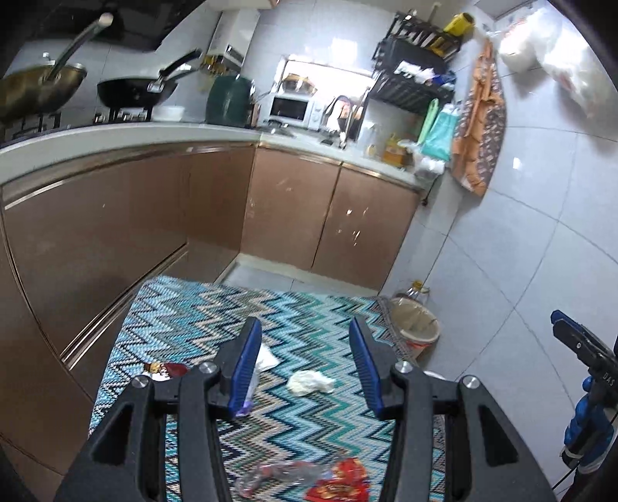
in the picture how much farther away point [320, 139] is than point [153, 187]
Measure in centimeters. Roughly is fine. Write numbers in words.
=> one hundred five centimetres
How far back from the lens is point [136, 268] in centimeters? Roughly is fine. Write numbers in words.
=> forty-nine centimetres
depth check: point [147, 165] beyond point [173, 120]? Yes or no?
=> no
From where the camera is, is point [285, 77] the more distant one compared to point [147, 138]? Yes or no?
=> yes
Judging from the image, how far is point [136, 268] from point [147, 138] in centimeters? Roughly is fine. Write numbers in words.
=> thirty-two centimetres
